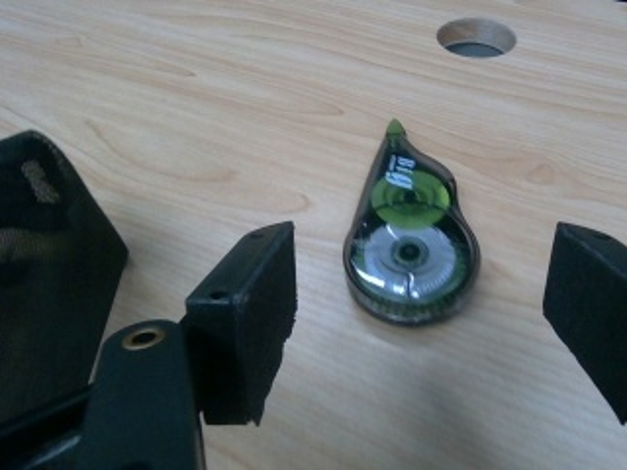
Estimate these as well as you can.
width of the green correction tape dispenser?
5.0 cm
Checking: how far is the green correction tape dispenser from my camera right now?
15.3 cm
